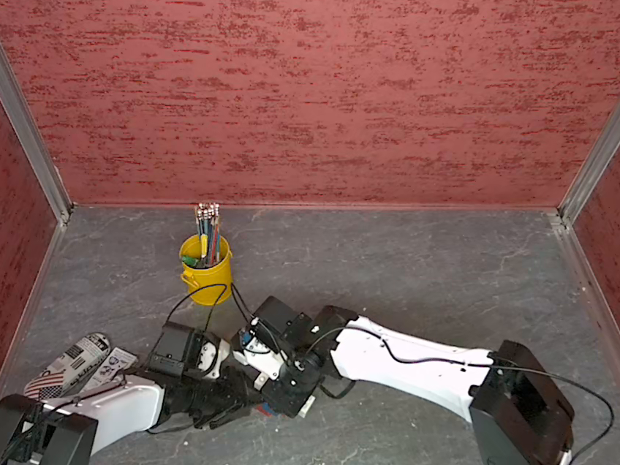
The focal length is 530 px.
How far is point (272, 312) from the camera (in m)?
0.716
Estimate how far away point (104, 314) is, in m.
1.051
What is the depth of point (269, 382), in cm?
78.9
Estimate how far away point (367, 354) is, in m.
0.598
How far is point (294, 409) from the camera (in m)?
0.778
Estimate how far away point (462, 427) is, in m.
0.914
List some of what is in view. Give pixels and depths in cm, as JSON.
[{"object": "coloured pencils bundle", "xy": [209, 225], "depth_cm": 97.7}]
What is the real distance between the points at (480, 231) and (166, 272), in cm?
70.4
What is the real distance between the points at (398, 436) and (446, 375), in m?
0.407
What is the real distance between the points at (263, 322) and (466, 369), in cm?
28.1
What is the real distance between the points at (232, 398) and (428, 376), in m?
0.359
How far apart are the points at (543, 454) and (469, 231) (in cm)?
75.3
